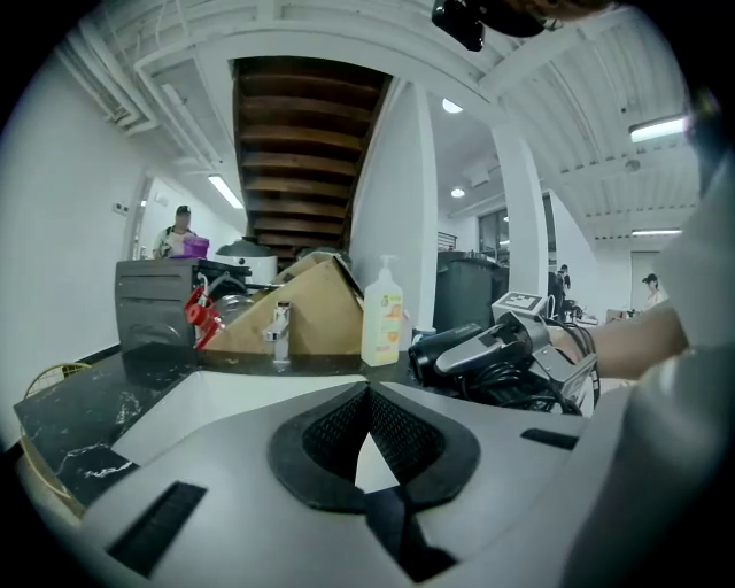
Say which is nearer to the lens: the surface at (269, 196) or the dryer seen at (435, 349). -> the dryer seen at (435, 349)
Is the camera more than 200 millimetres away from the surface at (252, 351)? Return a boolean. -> true
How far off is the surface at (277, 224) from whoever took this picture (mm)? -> roughly 2034 millimetres
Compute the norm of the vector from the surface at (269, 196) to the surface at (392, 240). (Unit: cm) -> roughly 165.6 centimetres
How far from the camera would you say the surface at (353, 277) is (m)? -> roughly 0.479 metres
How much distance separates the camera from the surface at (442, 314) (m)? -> roughly 1.054 metres
